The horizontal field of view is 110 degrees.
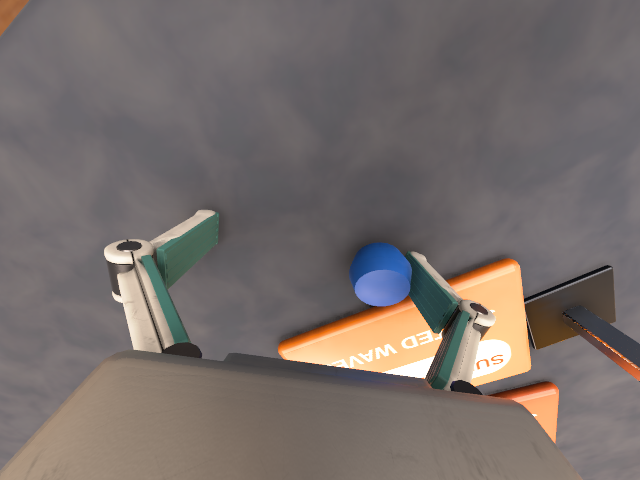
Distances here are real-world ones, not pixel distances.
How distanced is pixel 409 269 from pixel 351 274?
0.04m

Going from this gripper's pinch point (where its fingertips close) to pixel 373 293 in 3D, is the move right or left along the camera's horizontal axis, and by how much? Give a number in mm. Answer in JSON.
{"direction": "right", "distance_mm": 40}

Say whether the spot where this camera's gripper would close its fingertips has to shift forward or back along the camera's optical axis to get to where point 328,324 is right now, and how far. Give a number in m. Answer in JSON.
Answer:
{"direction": "forward", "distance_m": 0.028}

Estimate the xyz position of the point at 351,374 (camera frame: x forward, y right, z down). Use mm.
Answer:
(58, 8, 34)

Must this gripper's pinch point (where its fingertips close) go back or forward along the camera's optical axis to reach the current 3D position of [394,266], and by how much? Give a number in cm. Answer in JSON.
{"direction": "back", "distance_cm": 2.9}

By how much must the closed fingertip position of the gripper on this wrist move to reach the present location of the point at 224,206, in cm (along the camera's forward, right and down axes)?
(-1.5, -6.2, -2.8)

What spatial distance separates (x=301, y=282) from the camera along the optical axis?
18.6 cm

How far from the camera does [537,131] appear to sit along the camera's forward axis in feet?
0.46

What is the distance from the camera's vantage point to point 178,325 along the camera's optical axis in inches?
2.86

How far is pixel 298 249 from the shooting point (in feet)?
0.57

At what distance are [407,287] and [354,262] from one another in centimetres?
3.8

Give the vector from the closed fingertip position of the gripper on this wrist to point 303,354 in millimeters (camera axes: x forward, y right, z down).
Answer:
(31, -10, 98)

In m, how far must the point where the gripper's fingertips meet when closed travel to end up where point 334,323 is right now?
0.07

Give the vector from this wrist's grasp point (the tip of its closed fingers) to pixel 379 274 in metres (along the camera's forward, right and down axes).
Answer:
(-0.030, 0.042, 0.017)

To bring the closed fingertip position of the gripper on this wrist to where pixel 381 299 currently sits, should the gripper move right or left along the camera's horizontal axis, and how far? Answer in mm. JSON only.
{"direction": "right", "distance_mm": 46}

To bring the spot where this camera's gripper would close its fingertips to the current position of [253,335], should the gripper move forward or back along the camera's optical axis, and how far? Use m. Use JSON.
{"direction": "forward", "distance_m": 0.039}

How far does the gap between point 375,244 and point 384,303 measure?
42 mm

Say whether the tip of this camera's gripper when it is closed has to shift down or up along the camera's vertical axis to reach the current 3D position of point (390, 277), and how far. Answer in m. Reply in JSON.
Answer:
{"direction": "down", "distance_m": 0.019}

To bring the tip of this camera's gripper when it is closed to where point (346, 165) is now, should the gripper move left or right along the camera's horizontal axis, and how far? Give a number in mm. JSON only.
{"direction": "right", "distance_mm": 21}

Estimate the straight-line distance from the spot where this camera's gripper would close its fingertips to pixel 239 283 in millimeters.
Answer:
70
